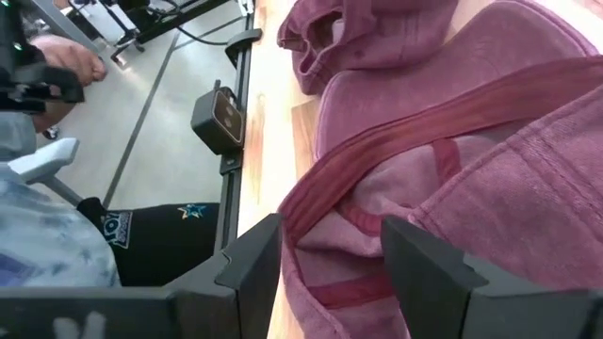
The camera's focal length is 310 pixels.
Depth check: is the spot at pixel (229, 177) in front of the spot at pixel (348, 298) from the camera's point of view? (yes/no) no
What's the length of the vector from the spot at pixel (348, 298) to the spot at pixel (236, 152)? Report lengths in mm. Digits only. 184
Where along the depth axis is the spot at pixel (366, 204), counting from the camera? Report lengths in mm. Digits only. 212
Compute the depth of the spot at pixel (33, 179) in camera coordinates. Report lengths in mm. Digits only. 696
